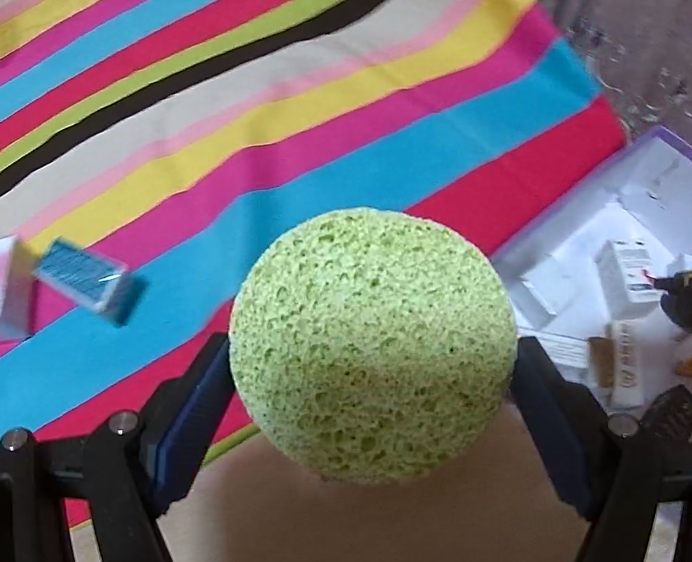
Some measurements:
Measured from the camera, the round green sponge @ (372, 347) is 0.106 meters away.
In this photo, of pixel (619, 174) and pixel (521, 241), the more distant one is pixel (619, 174).
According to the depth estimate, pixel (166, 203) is 0.277 meters from the camera.
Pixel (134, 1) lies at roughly 0.399 meters from the camera.
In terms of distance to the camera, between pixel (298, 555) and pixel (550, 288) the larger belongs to pixel (550, 288).
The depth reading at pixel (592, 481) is 0.063 meters.
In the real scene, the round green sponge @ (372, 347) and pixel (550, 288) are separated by 0.263 meters, point to point.
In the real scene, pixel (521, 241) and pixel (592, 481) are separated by 0.213 meters, point to point.
